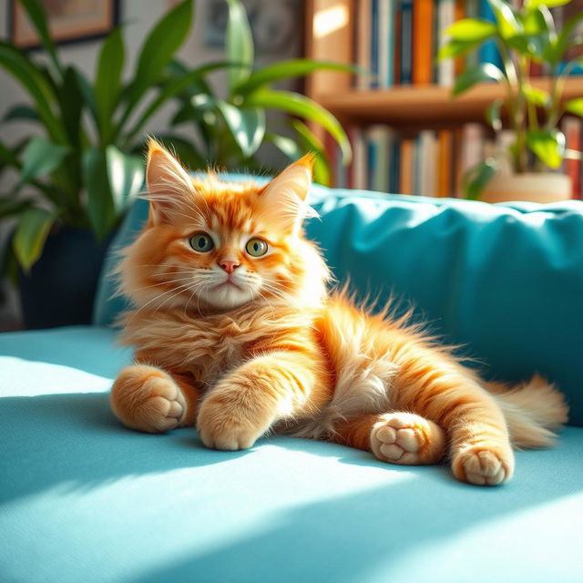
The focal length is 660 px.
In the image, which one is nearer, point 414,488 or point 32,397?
point 414,488

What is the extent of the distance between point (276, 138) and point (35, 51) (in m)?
1.60

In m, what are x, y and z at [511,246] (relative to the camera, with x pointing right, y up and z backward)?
(0.37, 0.08, -1.11)

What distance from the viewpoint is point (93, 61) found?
3012mm

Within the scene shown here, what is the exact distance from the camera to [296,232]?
1097mm

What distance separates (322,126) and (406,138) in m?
0.40

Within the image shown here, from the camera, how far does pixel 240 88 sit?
225 centimetres

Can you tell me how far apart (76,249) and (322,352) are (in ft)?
4.52

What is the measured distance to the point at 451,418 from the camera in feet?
2.78

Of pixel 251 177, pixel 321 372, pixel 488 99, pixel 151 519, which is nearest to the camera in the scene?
pixel 151 519

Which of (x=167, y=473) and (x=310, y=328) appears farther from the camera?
(x=310, y=328)

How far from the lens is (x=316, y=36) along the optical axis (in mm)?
2236

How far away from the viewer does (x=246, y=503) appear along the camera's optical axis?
627 mm

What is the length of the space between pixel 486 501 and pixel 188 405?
0.41 meters

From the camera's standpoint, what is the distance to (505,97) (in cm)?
201

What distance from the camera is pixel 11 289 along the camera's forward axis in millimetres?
3230

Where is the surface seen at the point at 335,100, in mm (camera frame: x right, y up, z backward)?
(150, 647, -2240)

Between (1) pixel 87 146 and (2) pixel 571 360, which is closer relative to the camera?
(2) pixel 571 360

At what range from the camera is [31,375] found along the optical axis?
109 centimetres

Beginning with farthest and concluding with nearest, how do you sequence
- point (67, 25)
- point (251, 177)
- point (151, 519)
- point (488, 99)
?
point (67, 25), point (488, 99), point (251, 177), point (151, 519)

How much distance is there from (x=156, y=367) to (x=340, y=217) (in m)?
0.57

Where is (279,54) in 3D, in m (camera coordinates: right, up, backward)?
(-0.05, 0.96, -2.69)

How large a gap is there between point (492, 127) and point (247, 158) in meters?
0.89
